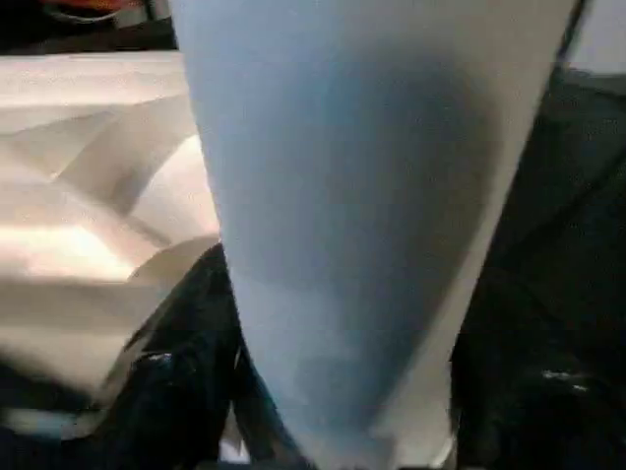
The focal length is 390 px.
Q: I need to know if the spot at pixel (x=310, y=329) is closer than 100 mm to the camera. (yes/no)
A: yes
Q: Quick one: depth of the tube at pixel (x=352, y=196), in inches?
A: roughly 2 in
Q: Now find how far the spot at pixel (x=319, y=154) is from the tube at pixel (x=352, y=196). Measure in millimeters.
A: roughly 7 mm
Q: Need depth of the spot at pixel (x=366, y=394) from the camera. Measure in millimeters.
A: roughly 70 mm
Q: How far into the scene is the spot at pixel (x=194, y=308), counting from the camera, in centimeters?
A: roughly 7 cm
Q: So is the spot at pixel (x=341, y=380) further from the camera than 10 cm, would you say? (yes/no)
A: no
